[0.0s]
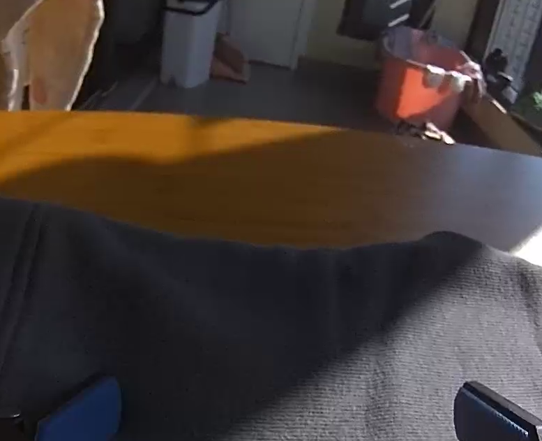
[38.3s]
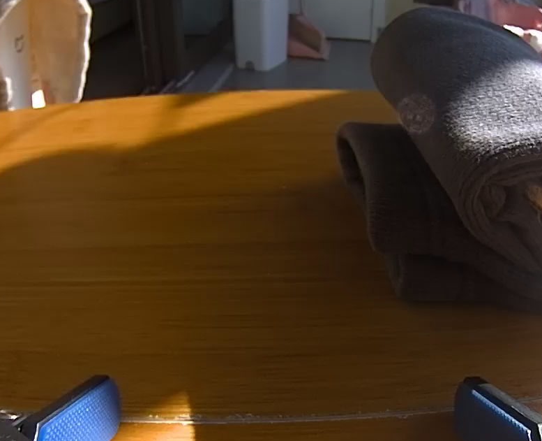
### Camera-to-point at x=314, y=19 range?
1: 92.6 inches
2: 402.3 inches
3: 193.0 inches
1

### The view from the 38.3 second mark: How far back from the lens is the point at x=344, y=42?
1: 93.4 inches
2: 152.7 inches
1

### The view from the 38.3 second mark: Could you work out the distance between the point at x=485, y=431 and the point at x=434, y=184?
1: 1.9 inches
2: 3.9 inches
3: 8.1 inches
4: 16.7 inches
2

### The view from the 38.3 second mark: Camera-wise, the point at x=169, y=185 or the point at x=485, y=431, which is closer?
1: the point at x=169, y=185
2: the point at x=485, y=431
2

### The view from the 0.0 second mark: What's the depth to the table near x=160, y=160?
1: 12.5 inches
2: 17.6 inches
1

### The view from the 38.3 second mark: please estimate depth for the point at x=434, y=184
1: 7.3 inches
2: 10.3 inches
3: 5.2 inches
1

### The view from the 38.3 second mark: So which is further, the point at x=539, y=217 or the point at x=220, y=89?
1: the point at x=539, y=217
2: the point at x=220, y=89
2

